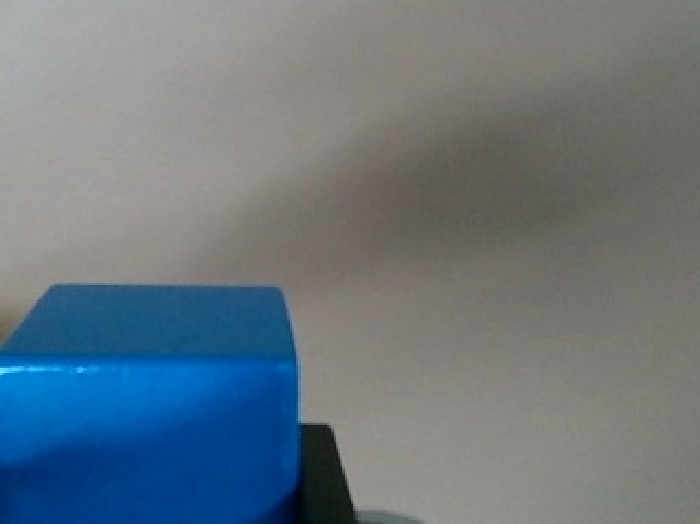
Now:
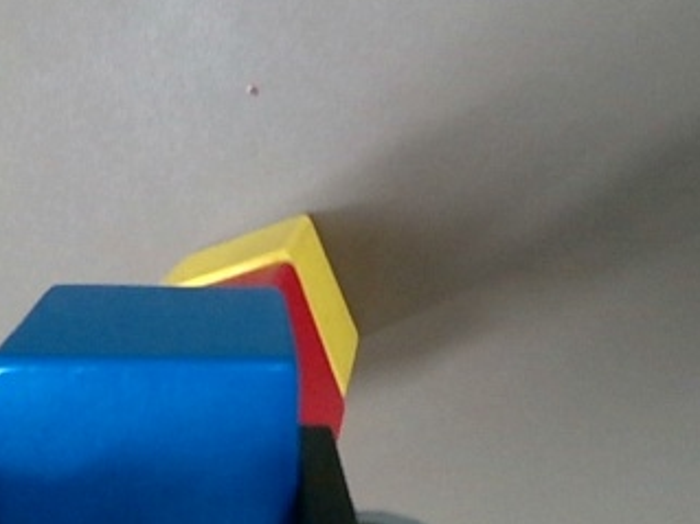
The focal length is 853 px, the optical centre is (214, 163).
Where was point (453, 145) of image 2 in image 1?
[87, 267]
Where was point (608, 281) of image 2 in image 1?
hidden
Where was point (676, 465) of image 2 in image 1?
hidden
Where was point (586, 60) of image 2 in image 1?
[191, 221]
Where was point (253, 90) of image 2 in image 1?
out of view
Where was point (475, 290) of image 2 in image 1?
hidden
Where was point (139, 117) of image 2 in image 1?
out of view
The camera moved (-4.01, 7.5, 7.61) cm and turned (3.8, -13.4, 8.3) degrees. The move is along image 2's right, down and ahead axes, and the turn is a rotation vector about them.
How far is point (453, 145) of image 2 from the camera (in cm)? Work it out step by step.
In image 1: (87, 267)
Lens distortion: small
Without the rotation = (87, 267) rotated by (-3.8, 13.4, -8.3) degrees = (307, 327)
Disparity in y = 327 − 145 = 182 px
Pixels from centre = 327 − 163 = 164 px
Depth = (focal length × move down − pixels from centre × move ahead) / disparity = (853 × 7.5 − 164 × 7.61) / 182 = (6397.5 − 1248.04) / 182 = 5149.46 / 182 = 28.3 cm
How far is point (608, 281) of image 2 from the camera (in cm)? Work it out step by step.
In image 1: hidden, so can't triangulate
Depth by eye ≈ 27.5 cm
